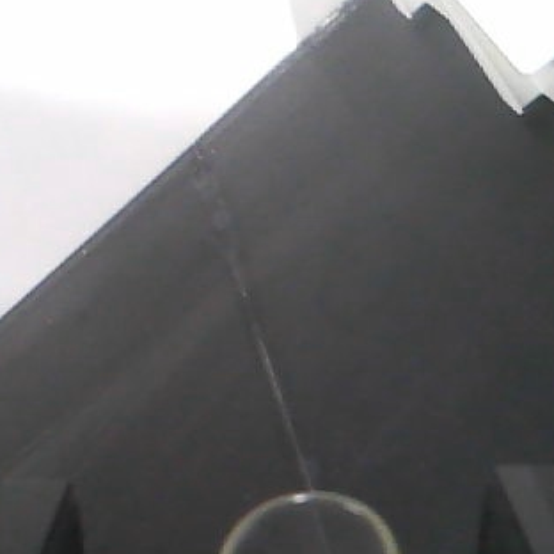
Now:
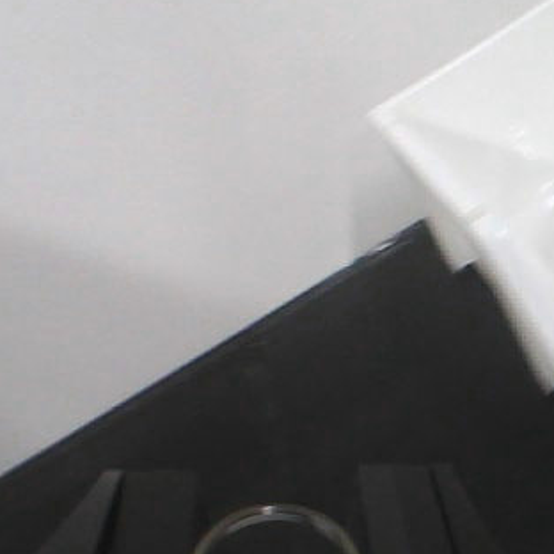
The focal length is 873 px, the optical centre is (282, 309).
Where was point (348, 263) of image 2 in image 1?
[295, 47]
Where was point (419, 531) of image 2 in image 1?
on the gripper
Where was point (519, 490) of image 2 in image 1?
[489, 233]
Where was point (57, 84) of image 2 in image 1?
out of view
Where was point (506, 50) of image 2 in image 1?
out of view
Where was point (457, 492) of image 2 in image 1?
on the gripper
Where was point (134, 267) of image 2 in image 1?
[47, 86]
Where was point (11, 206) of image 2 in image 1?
out of view
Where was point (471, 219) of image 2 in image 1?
out of view
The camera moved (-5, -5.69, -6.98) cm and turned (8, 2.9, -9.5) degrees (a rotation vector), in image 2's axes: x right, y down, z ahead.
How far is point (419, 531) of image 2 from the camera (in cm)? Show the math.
Match in image 1: it moves with the camera, so can't triangulate
Depth ≈ 10.2 cm
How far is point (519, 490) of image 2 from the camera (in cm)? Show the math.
Match in image 1: (489, 233)
Lens distortion: small
With the camera's turn undone = (489, 233) rotated by (-8, -2.9, 9.5) degrees = (443, 386)
Shift in y = 386 − 490 = -104 px
Pixels from centre = 386 − 309 = 77 px
Depth = (focal length × move down − pixels from centre × move ahead) / shift = (873 × (-5.69) − 77 × (-6.98)) / (-104) = (-4967.37 − (-537.46)) / (-104) = -4429.91 / (-104) = 42.6 cm
